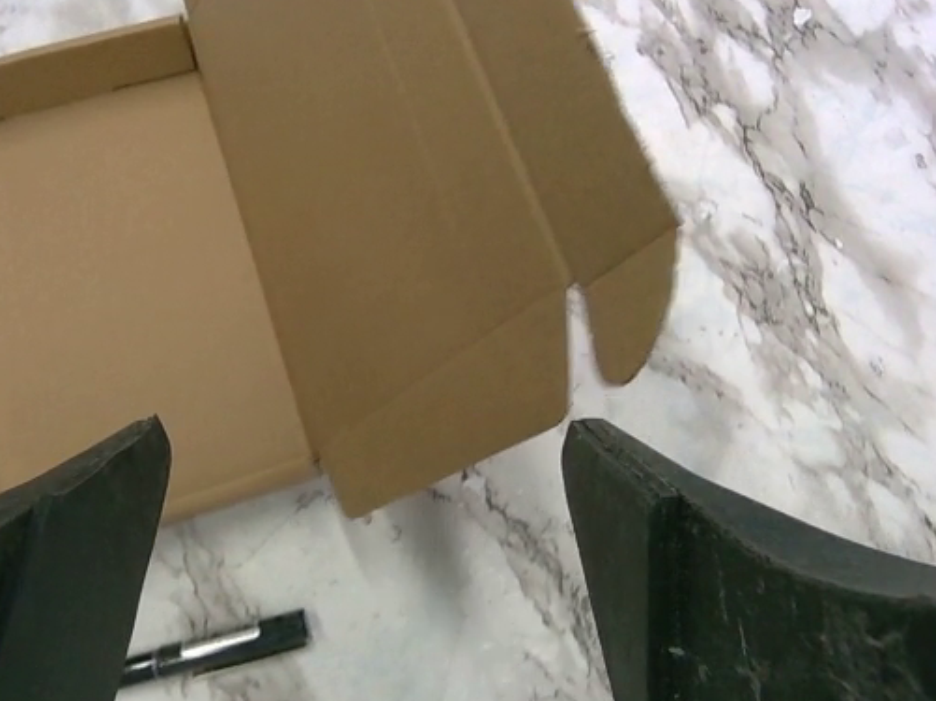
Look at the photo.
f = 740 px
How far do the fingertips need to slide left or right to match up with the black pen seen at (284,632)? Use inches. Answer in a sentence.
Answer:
To line the gripper up with the black pen seen at (284,632), it needs to move 1.3 inches to the left.
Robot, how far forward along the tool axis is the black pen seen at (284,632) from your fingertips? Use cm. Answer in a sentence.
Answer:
For the fingertips to be even with the black pen seen at (284,632), the arm must advance 0.7 centimeters.
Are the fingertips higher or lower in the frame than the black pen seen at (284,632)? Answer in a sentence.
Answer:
The fingertips are higher in the frame.
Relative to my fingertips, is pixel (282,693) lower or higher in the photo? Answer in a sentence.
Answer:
Pixel (282,693) is lower in the photo.
